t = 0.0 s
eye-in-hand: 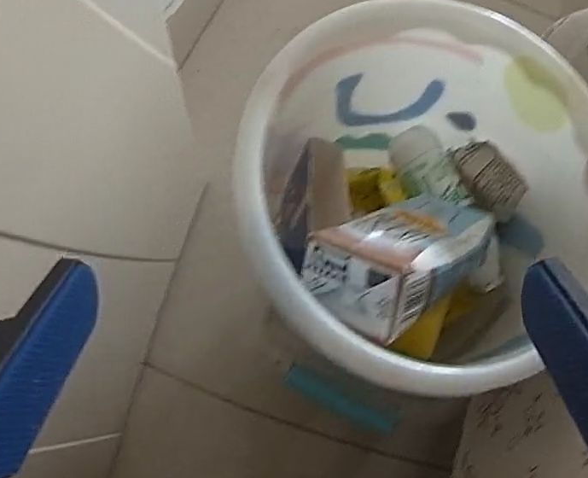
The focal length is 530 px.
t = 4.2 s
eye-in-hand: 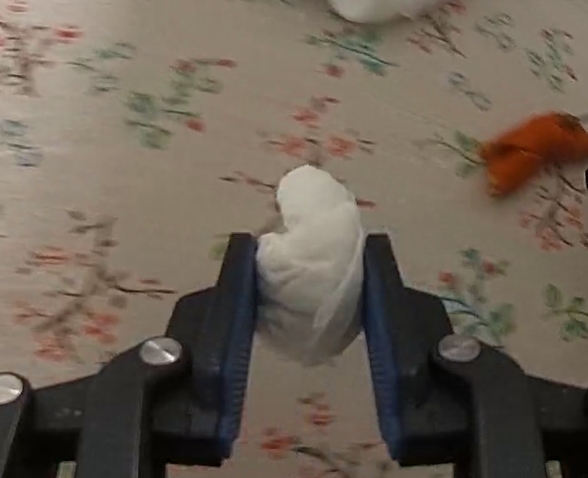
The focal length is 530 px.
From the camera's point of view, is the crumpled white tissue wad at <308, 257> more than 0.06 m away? yes
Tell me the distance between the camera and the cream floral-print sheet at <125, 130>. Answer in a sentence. In this image, the depth of the cream floral-print sheet at <125, 130> is roughly 0.200 m.
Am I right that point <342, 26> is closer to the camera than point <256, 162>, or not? no
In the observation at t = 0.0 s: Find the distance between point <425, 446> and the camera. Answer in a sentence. From where the picture was taken, point <425, 446> is about 0.476 m away.
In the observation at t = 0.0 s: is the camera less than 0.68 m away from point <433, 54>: yes
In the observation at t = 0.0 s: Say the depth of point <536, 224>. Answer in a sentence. The range from the camera to point <536, 224> is 0.293 m.
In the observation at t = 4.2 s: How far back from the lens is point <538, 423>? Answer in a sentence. Point <538, 423> lies at roughly 0.063 m from the camera.
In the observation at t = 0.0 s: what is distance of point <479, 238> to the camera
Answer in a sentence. The z-distance from the camera to point <479, 238> is 0.274 m.
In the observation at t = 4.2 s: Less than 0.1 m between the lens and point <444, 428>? yes
